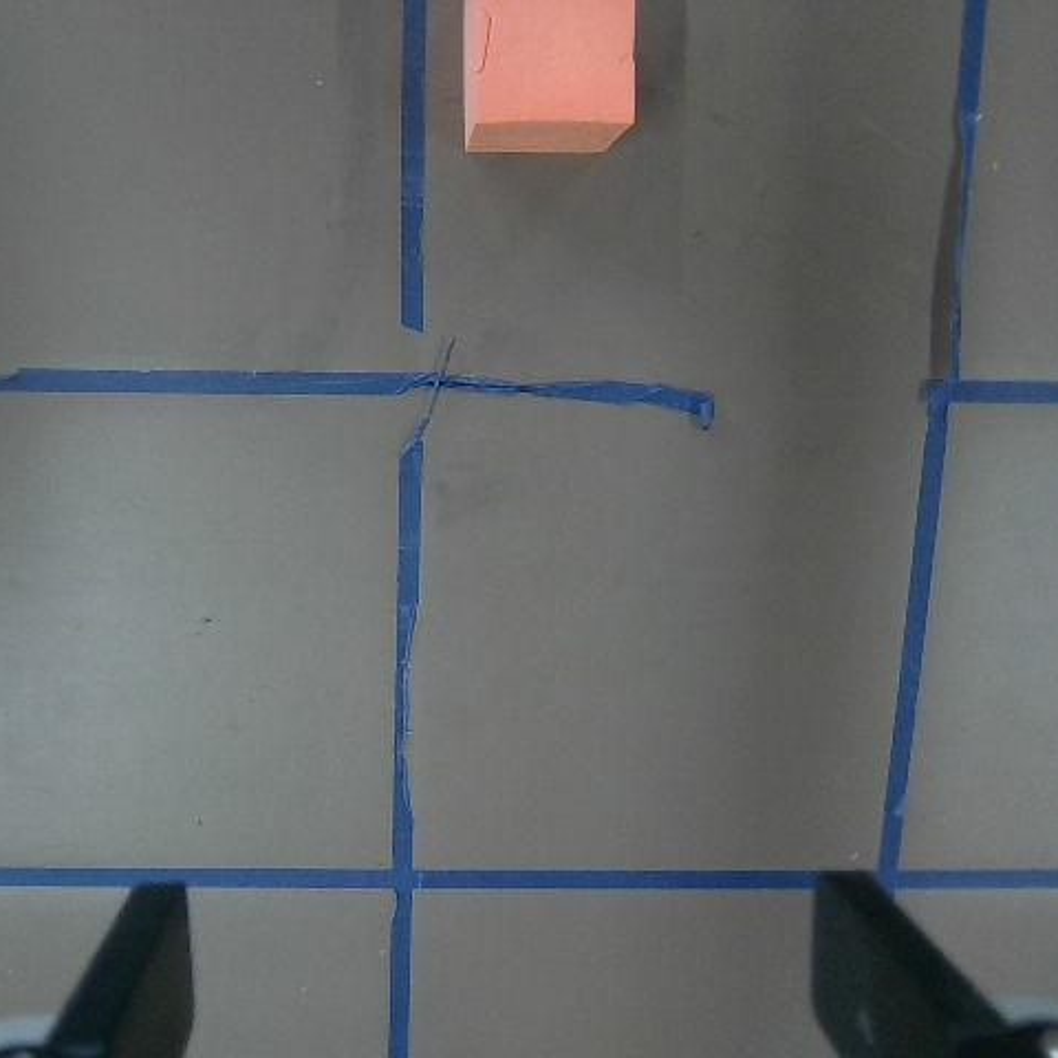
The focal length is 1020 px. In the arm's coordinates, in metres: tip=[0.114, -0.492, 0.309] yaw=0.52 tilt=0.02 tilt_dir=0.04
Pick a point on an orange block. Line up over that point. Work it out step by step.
Orange block: pixel (549, 65)
Spot straight below the gripper: (435, 580)
Gap right in the picture ~ 0.045 m
Gap up in the picture ~ 0.202 m
Picture right, in the arm's axes = (cos(yaw), sin(yaw)) = (cos(0.52), sin(0.52)) = (0.868, 0.497)
Picture up, in the arm's axes = (-sin(yaw), cos(yaw)) = (-0.497, 0.868)
Move = gap right * picture right + gap up * picture up = 0.045 * (0.868, 0.497) + 0.202 * (-0.497, 0.868) = (-0.061, 0.198) m
New position = tip + move = (0.114, -0.492) + (-0.061, 0.198) = (0.053, -0.294) m
Distance to move = sqrt((-0.061)**2 + 0.198**2) = 0.207 m
Lined up before the move (within 0.02 m)? 0.207 >= 0.02, so no
